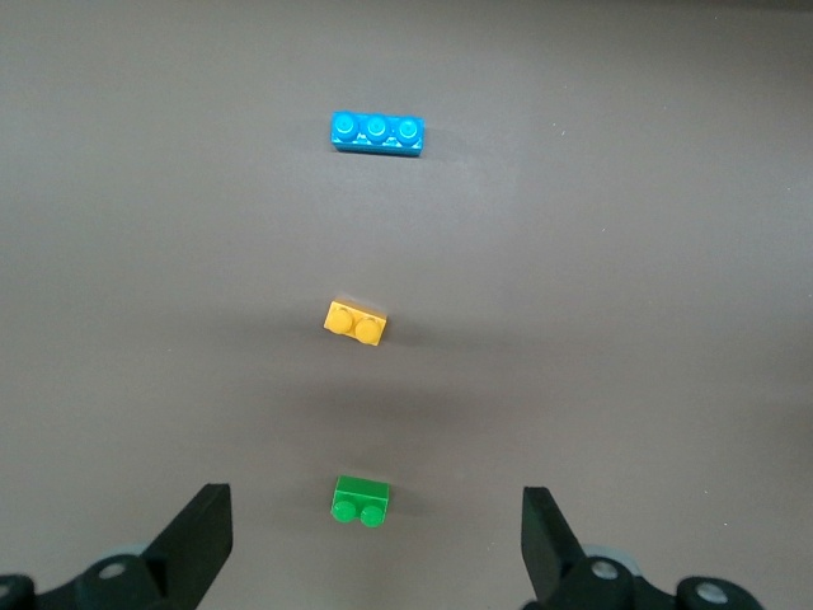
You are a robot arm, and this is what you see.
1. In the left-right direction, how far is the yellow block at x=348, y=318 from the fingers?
5.6 cm left or so.
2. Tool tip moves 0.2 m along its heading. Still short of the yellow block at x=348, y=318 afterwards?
yes
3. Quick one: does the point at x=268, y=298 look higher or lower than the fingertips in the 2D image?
The point at x=268, y=298 is higher in the 2D image.
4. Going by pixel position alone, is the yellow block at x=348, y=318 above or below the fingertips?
The yellow block at x=348, y=318 appears above the fingertips in the image.
